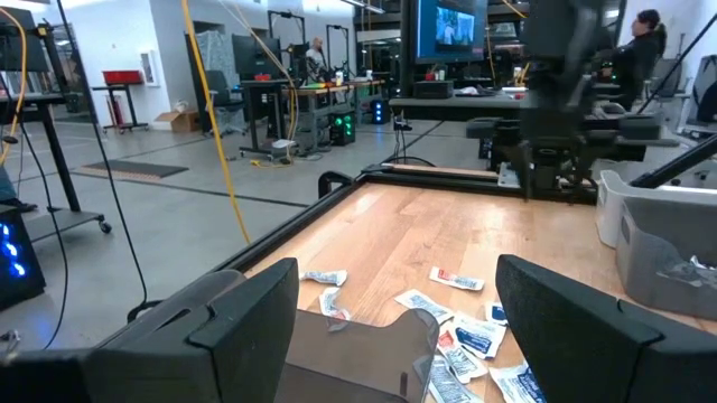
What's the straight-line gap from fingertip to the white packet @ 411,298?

approx. 30.7 cm

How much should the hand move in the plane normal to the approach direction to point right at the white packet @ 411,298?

right: 4.4 cm / down: 17.8 cm

